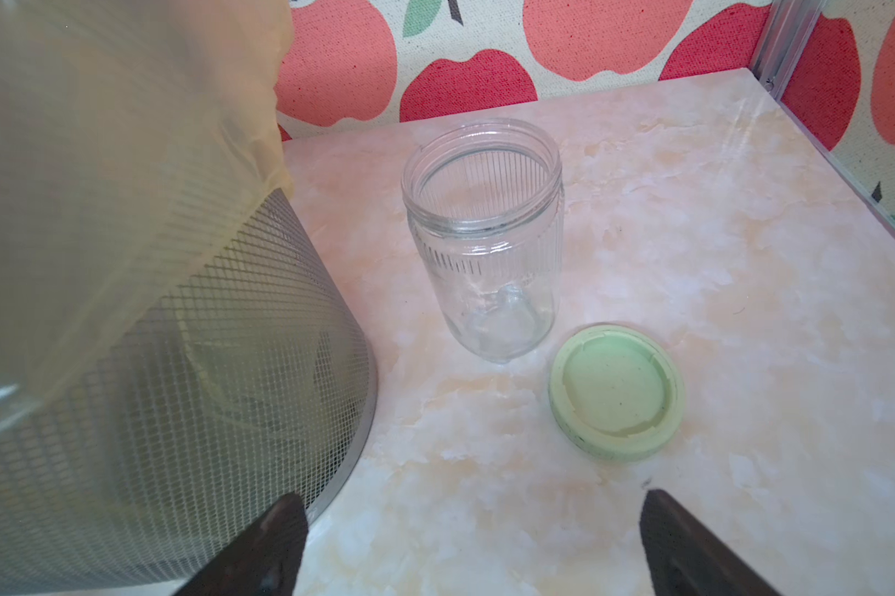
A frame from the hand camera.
1. Shift the hand to face the jar: how much over and up or down? In m, please. Reply in plain English.
Before approaching the jar, the arm must first move 0.017 m right and 0.031 m up.
2. How far is it, along the gripper's heading, from the fingertips to the jar? In m, please. Reply in plain English.
Looking down the gripper's axis, the fingertips are behind the jar by 0.105 m.
